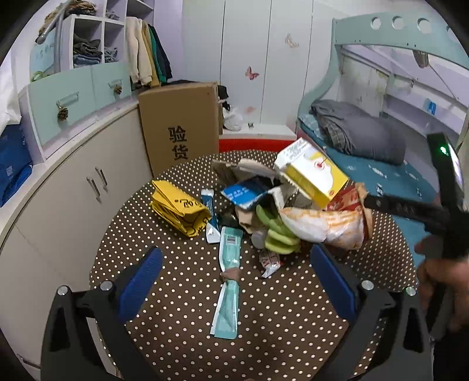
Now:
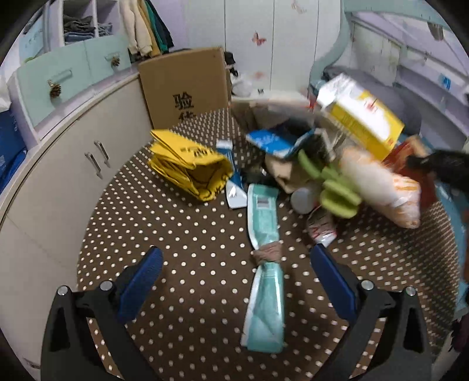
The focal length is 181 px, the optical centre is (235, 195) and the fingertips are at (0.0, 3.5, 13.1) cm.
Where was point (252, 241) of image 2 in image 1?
[221, 266]
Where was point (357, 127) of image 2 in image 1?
[305, 182]
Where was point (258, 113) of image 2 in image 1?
[233, 169]
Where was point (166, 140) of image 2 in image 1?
[164, 192]
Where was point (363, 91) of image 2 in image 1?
[316, 151]
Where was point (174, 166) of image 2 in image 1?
[170, 212]
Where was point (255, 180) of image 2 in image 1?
[227, 223]
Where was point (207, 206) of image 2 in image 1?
[192, 240]
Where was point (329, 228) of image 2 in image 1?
[275, 259]
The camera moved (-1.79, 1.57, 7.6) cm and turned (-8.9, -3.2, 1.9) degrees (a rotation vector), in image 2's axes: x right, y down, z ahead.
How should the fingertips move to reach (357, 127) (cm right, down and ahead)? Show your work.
Same point in image 1: (305, 182)
Lens distortion: too large to triangulate
Estimated depth: about 13.7 cm
Right of the camera: about 11.8 cm
Down from the camera: about -6.7 cm
From the fingertips = (right, down, depth) - fingertips = (11.8, -6.7, 13.7) - (0.0, 3.5, 13.1) = (11.8, -10.2, 0.6) cm
Between the fingers? no
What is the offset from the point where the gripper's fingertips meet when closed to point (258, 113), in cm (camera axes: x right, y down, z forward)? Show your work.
Same point in image 1: (233, 169)
Lens distortion: too large to triangulate
Estimated depth: about 19.3 cm
Right of the camera: about 2.6 cm
Down from the camera: about -9.5 cm
From the fingertips = (right, down, depth) - fingertips = (2.6, -9.5, 19.3) - (0.0, 3.5, 13.1) = (2.6, -13.0, 6.2) cm
Between the fingers? no
